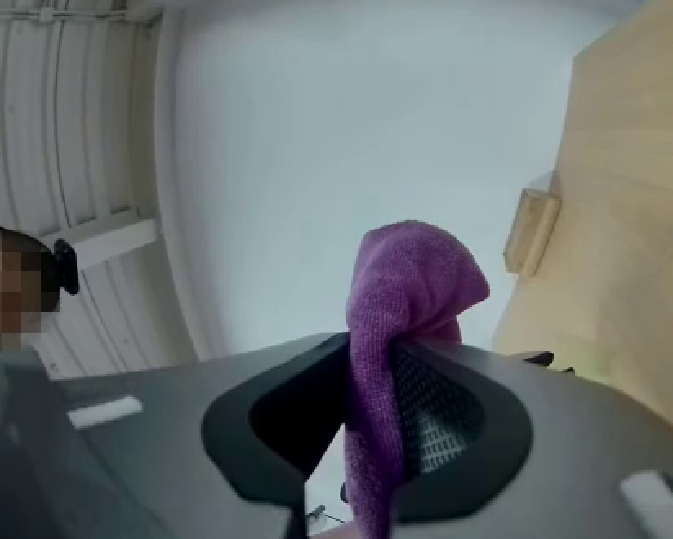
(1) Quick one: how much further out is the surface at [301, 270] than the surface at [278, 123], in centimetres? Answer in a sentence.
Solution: Compared with the surface at [278, 123], the surface at [301, 270] is farther from the lens by 26.6 cm.
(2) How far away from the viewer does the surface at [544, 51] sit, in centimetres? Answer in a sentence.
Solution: The surface at [544, 51] appears at a camera distance of 33.8 cm.
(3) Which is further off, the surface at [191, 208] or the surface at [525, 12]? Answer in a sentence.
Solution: Of the surface at [191, 208] and the surface at [525, 12], the camera is farther from the surface at [191, 208].
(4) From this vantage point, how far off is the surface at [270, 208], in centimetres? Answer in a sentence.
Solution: The picture puts the surface at [270, 208] at a depth of 99.8 cm.
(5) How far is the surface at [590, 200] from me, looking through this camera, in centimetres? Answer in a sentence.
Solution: From the lens, the surface at [590, 200] is about 31.7 cm away.
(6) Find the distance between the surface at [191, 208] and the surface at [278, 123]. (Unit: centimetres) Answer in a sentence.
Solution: The surface at [191, 208] and the surface at [278, 123] are 76.6 cm apart.
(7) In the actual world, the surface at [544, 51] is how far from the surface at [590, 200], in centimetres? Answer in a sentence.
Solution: Measured in 3D, the distance from the surface at [544, 51] to the surface at [590, 200] is 44.0 cm.
